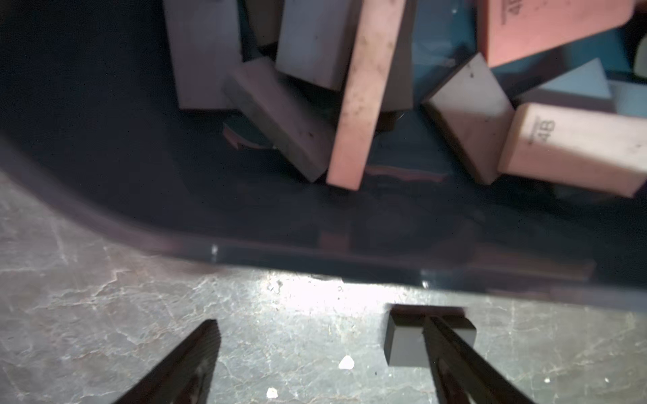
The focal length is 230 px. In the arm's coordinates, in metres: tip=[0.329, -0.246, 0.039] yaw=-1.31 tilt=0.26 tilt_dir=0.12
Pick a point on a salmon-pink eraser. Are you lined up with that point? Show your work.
Salmon-pink eraser: at (522, 27)
Spot straight below the gripper: (319, 289)
Gap right in the image ≈ 0.075 m
Gap up in the image ≈ 0.109 m
Image right, in the arm's axes = (cos(yaw), sin(yaw)) = (cos(-1.31), sin(-1.31)) = (0.258, -0.966)
Image up, in the arm's axes = (-sin(yaw), cos(yaw)) = (0.966, 0.258)
Move = gap right × image right + gap up × image up = 0.075 × (0.258, -0.966) + 0.109 × (0.966, 0.258) = (0.125, -0.044) m
New position = tip + move = (0.329, -0.246) + (0.125, -0.044) = (0.454, -0.290) m
Distance to move = √(0.125² + (-0.044)²) = 0.133 m
Lined up (within 0.02 m)? 0.133 ≥ 0.02, so no
